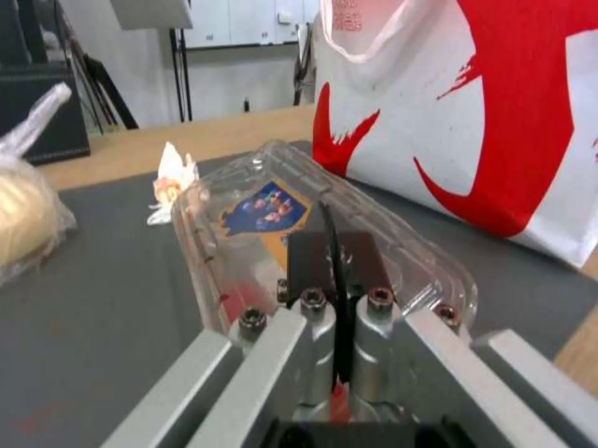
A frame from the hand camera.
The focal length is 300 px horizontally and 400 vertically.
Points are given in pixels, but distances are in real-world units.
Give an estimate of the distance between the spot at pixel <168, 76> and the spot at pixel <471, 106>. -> about 2743 mm
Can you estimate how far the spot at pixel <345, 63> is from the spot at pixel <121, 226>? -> about 237 mm
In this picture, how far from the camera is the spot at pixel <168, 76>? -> about 2515 mm
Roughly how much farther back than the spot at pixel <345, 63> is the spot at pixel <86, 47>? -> about 1877 mm
